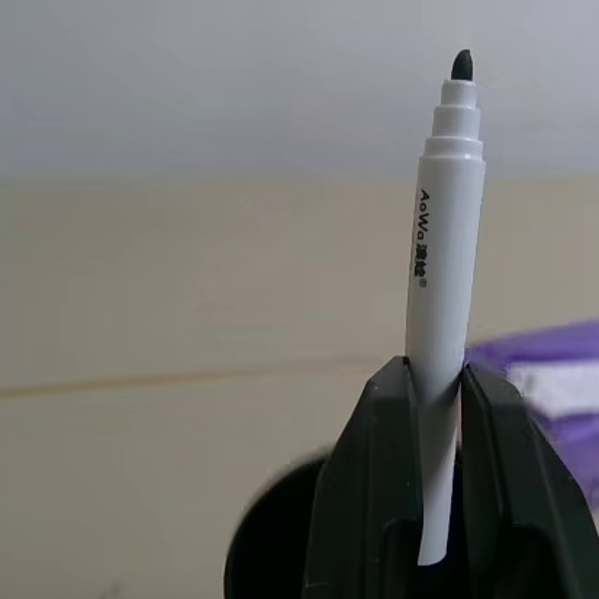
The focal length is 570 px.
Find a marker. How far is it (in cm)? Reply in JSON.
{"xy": [451, 167], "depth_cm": 11.3}
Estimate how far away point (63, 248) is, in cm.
57.1
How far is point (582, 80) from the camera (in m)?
1.06
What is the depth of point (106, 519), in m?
0.28
